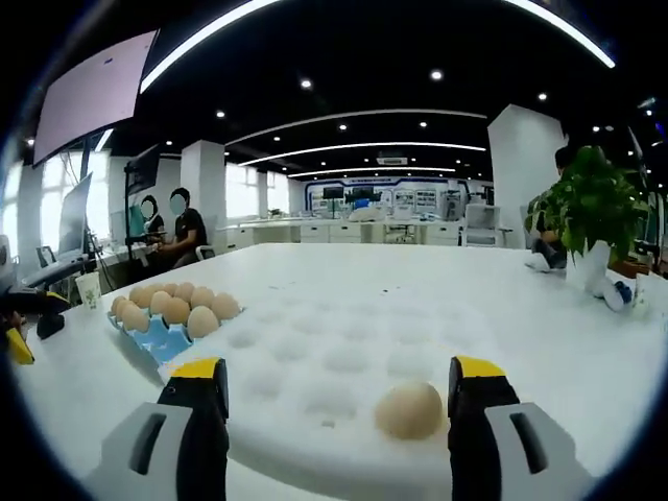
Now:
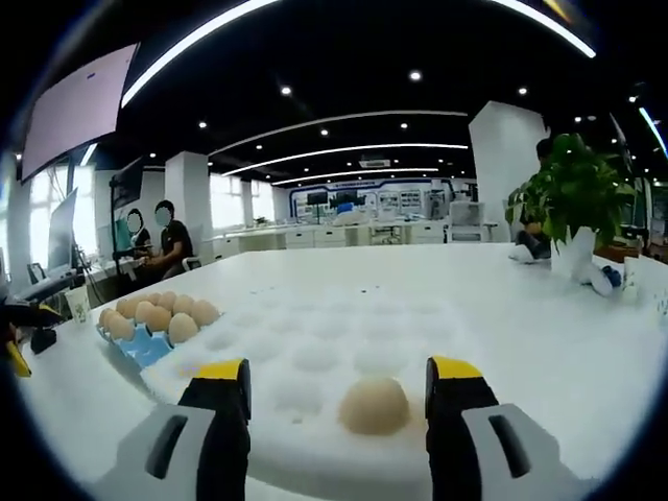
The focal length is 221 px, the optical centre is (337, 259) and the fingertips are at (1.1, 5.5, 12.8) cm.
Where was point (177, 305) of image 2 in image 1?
[195, 297]
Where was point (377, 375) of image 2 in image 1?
[411, 379]
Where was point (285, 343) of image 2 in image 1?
[311, 343]
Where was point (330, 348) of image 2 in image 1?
[359, 349]
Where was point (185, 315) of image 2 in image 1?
[205, 308]
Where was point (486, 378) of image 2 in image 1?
[508, 377]
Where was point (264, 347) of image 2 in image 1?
[289, 345]
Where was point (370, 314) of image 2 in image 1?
[396, 316]
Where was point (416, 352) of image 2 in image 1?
[440, 355]
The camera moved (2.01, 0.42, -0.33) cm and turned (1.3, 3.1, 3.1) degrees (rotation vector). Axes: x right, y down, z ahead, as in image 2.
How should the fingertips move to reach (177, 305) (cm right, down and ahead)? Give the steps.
Same point in image 1: (195, 297)
Lens distortion: too large to triangulate
Depth ≈ 24.9 cm
Right of the camera ≈ -22.7 cm
Down from the camera ≈ 6.6 cm
Offset = (right, down, depth) − fingertips = (-22.7, 6.6, 24.9) − (1.1, 5.5, 12.8) = (-23.8, 1.1, 12.1) cm
Between the fingers? no
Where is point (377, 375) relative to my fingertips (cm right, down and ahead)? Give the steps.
Same point in image 1: (411, 379)
Lens distortion: too large to triangulate
Depth ≈ 14.6 cm
Right of the camera ≈ 3.0 cm
Down from the camera ≈ 8.7 cm
Offset = (right, down, depth) − fingertips = (3.0, 8.7, 14.6) − (1.1, 5.5, 12.8) = (1.9, 3.2, 1.8) cm
Between the fingers? no
